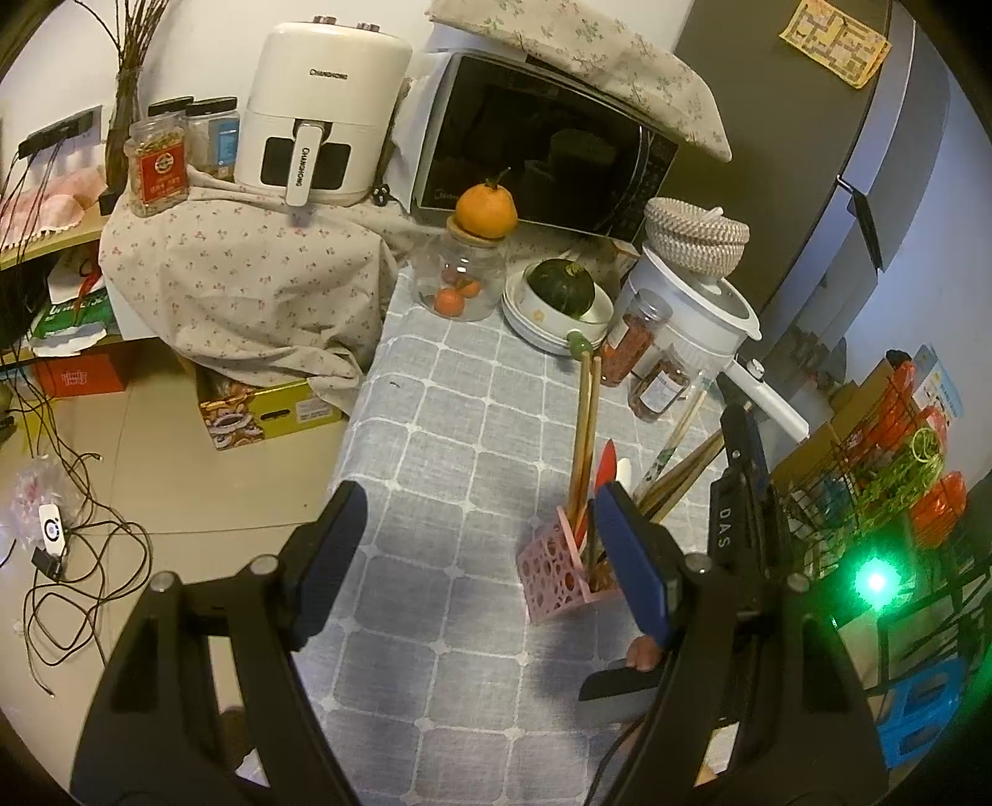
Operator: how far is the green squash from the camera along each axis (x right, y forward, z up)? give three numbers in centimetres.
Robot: [11.3, 51.4, 15.4]
